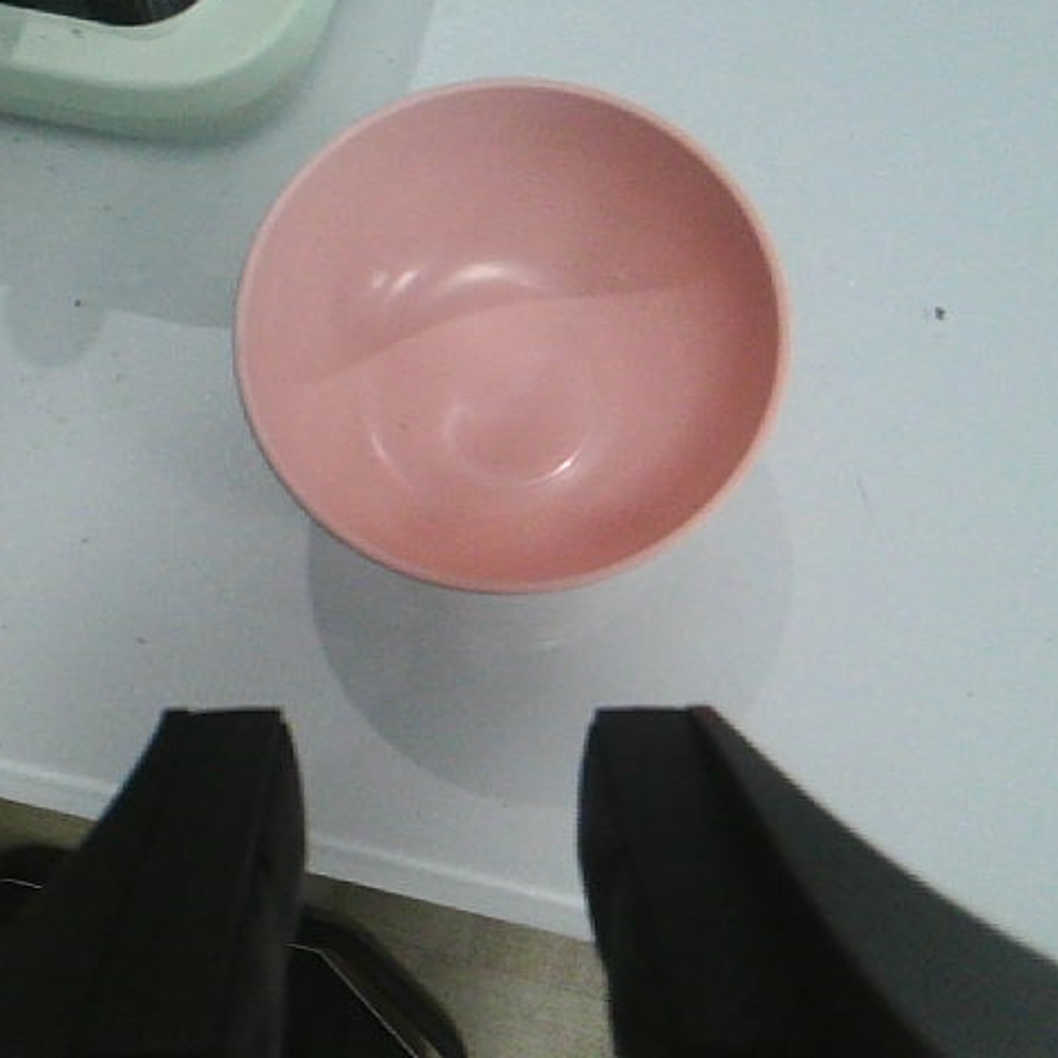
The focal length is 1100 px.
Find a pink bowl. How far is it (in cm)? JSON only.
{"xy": [513, 347], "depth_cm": 31.7}
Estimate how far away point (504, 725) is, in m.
0.30
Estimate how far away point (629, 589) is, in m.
0.31
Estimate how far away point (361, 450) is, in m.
0.30
